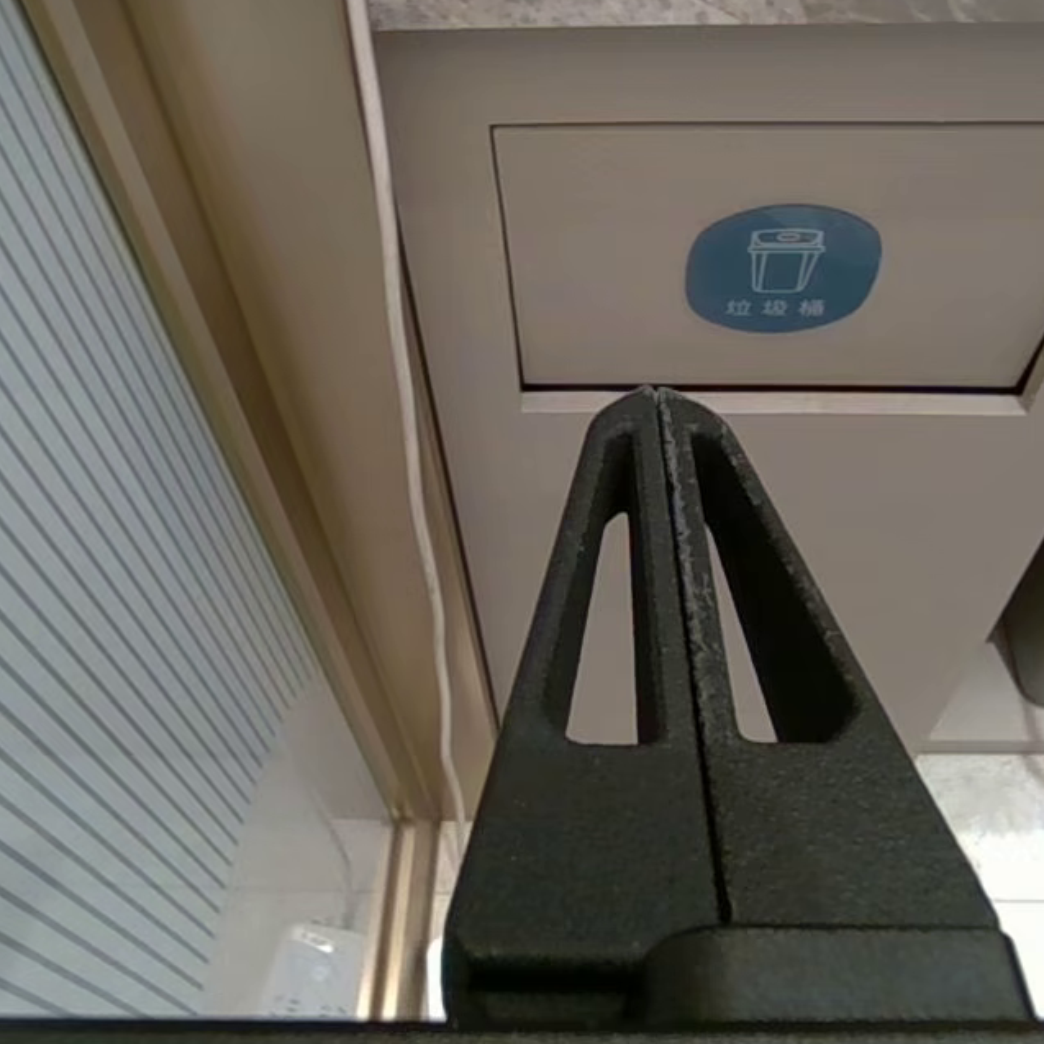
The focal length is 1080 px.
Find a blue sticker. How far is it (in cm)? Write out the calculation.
Pixel: (785, 259)
Edges: (687, 268), (877, 268)
Size in the image = 877 - 687 = 190 px
True size: about 10.0 cm
Depth = focal length * true size / size in the image = 1080 * 10.0 / 190 = 56.8 cm
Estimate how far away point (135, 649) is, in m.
0.44
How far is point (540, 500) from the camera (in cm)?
72.7
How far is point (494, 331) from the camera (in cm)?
59.6
